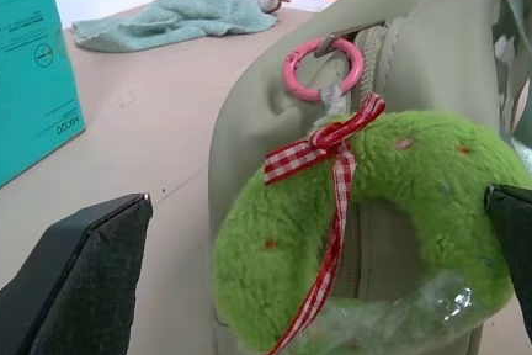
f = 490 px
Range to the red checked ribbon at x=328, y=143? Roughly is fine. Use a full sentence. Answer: The camera is separated from the red checked ribbon at x=328, y=143 by 11 cm.
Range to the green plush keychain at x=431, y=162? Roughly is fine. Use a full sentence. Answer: The camera is separated from the green plush keychain at x=431, y=162 by 11 cm.
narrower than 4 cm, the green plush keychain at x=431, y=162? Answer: Nope
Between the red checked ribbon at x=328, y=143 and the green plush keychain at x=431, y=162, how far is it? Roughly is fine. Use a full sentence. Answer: A string stretched from the green plush keychain at x=431, y=162 to the red checked ribbon at x=328, y=143 would measure 2 cm.
